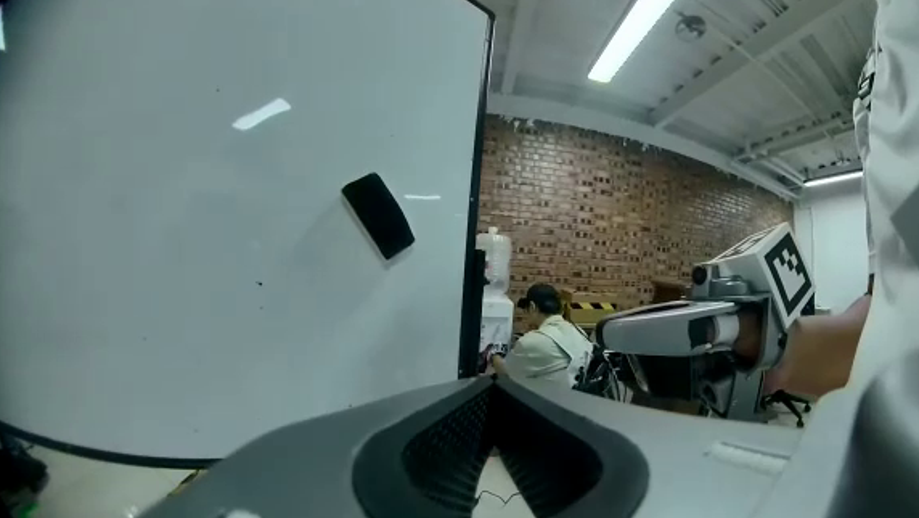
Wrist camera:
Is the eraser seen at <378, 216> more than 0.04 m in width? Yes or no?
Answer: yes
